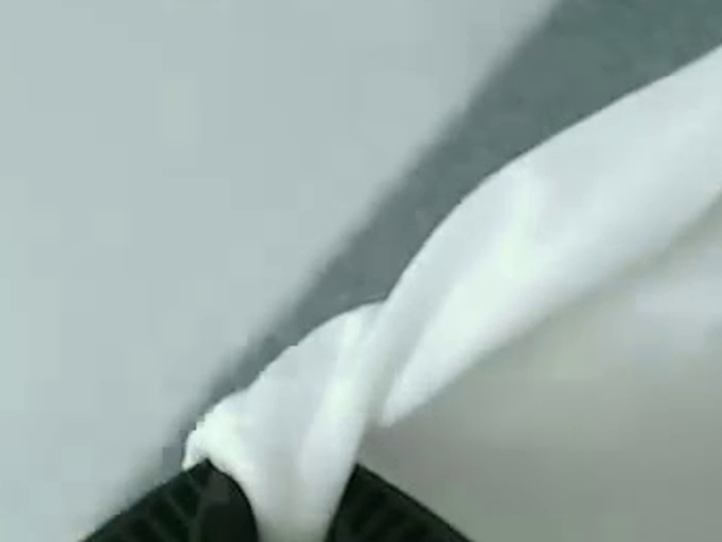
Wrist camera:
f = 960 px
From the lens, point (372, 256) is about 35.9 cm away.
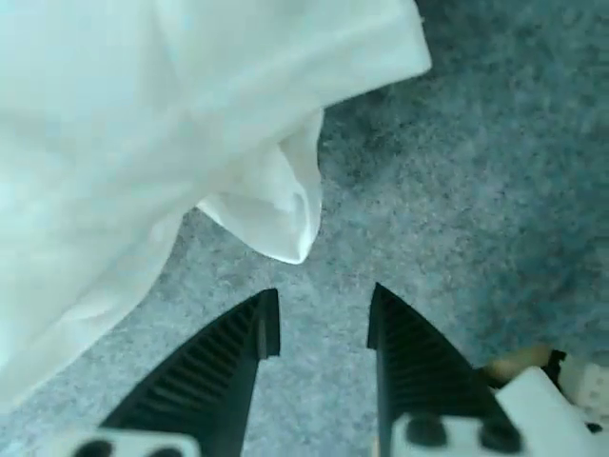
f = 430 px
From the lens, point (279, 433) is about 18.2 cm away.
